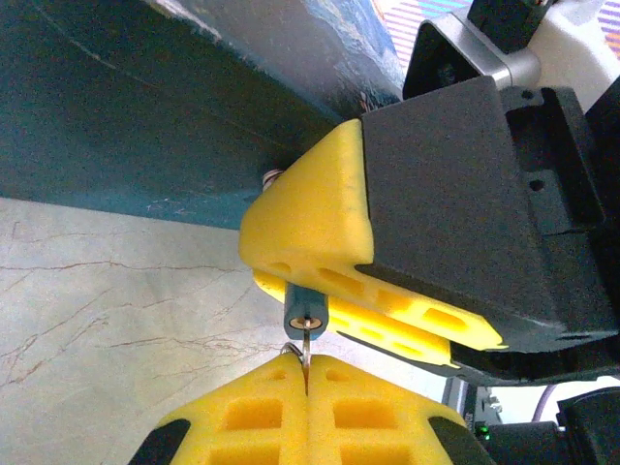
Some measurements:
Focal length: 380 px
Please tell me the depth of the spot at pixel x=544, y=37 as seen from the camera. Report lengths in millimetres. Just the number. 119
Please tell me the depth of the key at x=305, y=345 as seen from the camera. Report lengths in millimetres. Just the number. 90
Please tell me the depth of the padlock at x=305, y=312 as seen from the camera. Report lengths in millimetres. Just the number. 89
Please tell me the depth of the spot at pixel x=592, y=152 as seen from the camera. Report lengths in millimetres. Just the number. 84
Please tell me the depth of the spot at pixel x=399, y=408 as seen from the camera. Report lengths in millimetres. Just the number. 67
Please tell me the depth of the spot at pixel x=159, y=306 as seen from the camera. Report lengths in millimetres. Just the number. 121
